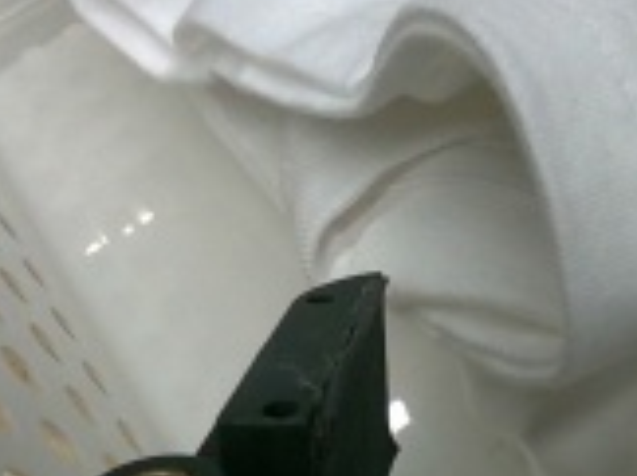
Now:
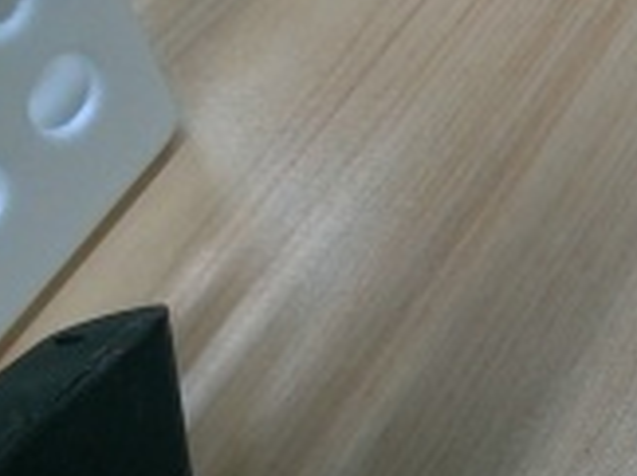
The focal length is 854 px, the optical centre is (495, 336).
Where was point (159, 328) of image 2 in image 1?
on the gripper
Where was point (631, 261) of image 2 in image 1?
out of view
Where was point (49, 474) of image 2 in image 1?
on the gripper
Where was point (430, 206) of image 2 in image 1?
out of view
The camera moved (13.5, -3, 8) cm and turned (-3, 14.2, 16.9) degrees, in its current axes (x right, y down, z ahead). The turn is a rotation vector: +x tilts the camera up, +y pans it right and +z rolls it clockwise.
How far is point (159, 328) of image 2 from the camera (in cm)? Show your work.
Same point in image 1: it moves with the camera, so can't triangulate
Depth by eye ≈ 8.2 cm
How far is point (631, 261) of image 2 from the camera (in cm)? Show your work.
Same point in image 1: out of view, so can't triangulate
Depth by eye ≈ 11.0 cm
